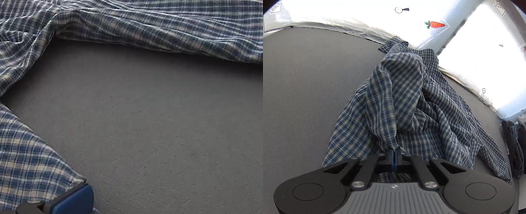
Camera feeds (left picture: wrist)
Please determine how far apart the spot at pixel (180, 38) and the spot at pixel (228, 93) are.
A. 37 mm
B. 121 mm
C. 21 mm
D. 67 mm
D
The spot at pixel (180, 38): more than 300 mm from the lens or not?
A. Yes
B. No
B
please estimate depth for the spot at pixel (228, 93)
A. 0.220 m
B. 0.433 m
A
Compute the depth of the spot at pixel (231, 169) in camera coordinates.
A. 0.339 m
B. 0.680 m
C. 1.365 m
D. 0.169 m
D
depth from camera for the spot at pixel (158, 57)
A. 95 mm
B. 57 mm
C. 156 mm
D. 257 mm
D
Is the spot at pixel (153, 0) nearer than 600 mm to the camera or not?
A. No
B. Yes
B
